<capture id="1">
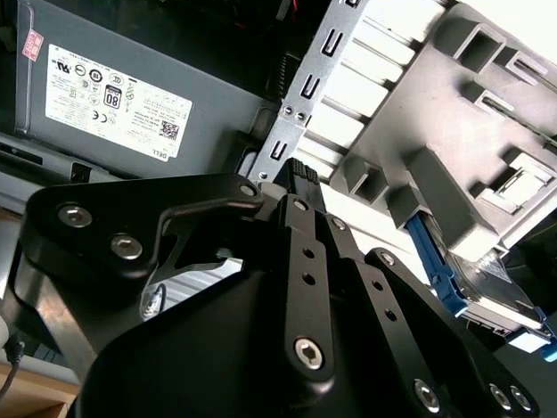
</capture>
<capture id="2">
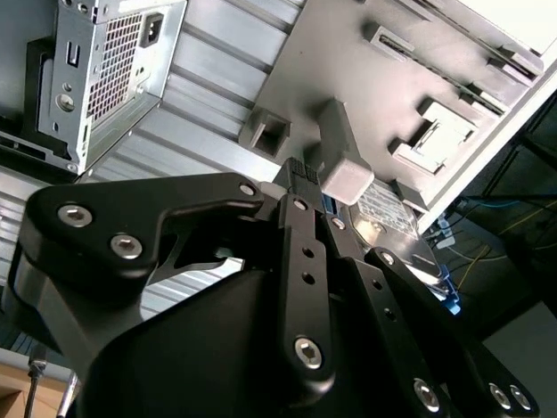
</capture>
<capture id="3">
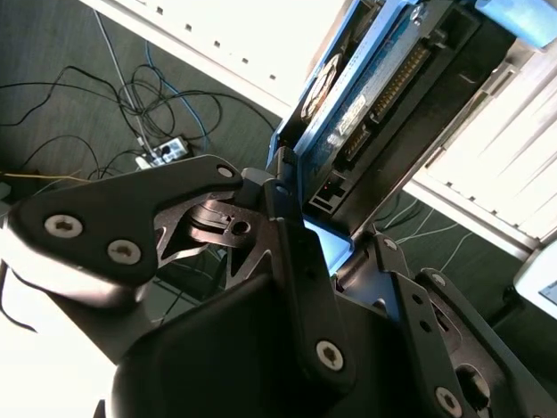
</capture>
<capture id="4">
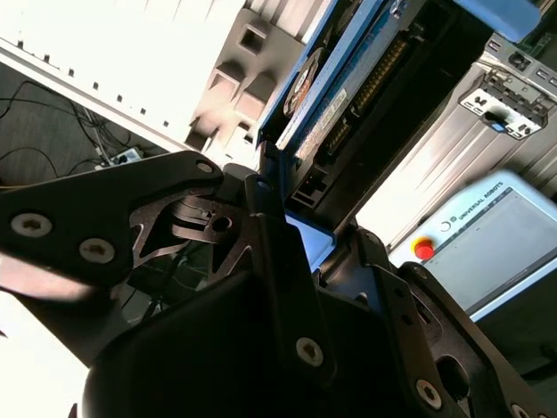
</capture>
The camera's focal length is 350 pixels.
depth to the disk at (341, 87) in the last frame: 124 millimeters
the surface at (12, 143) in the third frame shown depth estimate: 1488 millimeters
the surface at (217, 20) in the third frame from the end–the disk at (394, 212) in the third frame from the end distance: 236 millimeters
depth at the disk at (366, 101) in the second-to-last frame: 118 millimeters
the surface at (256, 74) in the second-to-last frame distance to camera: 445 millimeters
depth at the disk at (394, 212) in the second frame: 330 millimeters
